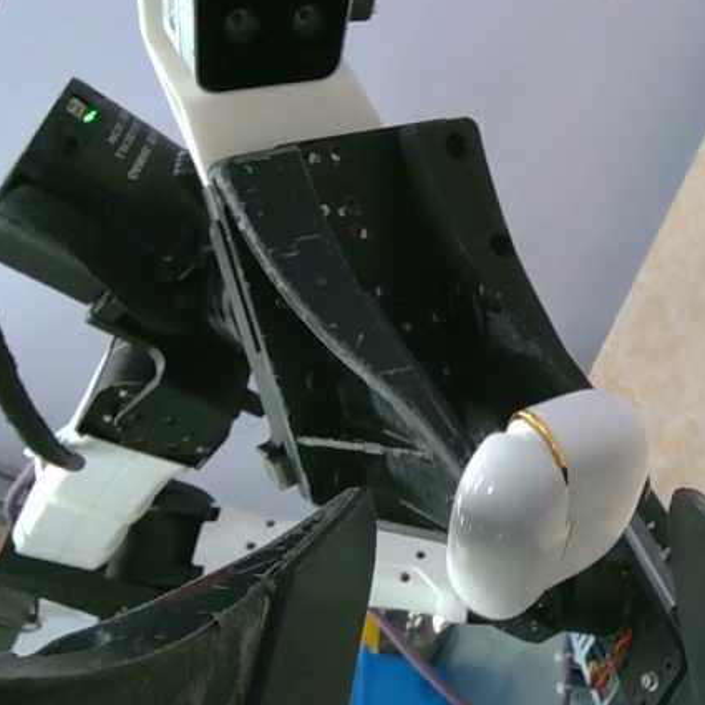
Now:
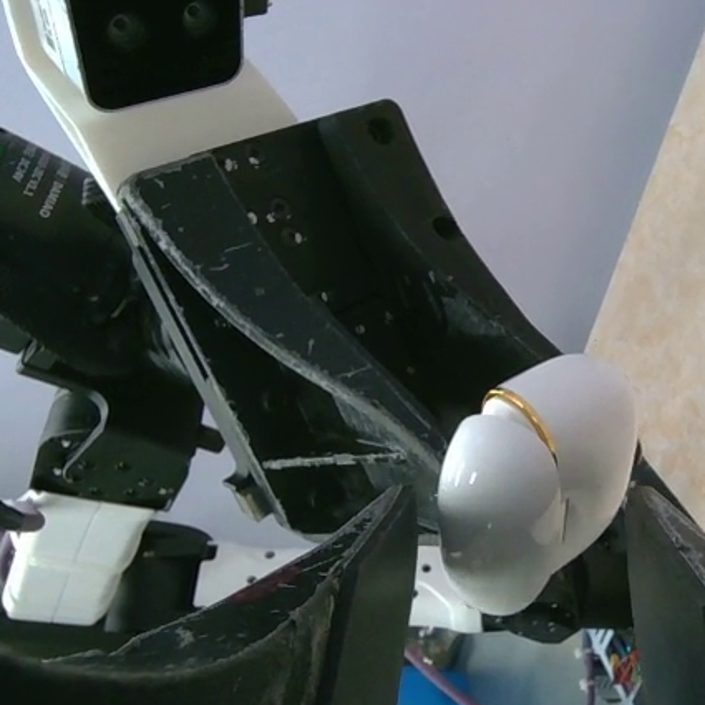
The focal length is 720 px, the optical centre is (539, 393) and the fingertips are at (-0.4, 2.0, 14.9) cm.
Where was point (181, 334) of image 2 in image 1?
[243, 307]
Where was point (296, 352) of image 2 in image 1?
[345, 343]
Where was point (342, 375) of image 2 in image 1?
[384, 372]
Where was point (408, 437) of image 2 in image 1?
[435, 439]
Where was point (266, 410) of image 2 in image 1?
[308, 389]
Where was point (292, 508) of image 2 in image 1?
[317, 483]
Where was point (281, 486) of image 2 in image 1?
[309, 462]
